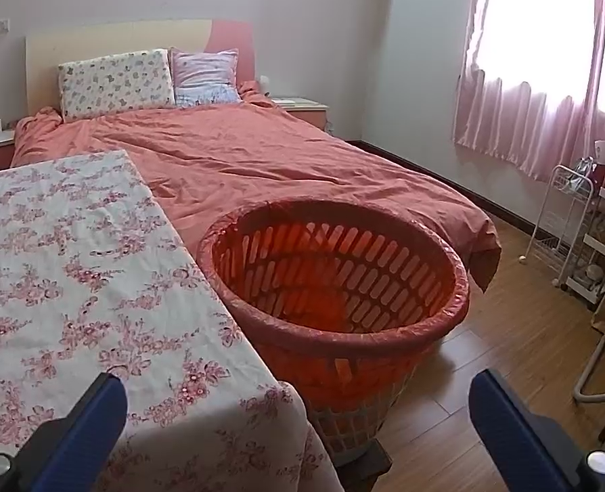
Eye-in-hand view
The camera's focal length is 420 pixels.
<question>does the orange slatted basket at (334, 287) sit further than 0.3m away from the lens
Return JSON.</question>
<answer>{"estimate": true}</answer>
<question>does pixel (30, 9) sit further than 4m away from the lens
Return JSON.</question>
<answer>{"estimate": false}</answer>
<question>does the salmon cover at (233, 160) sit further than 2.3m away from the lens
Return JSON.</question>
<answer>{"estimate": false}</answer>
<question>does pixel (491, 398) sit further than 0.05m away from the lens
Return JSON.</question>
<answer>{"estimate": true}</answer>
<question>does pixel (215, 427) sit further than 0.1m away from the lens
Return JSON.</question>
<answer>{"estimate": true}</answer>
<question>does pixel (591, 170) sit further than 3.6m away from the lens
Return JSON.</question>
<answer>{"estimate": false}</answer>
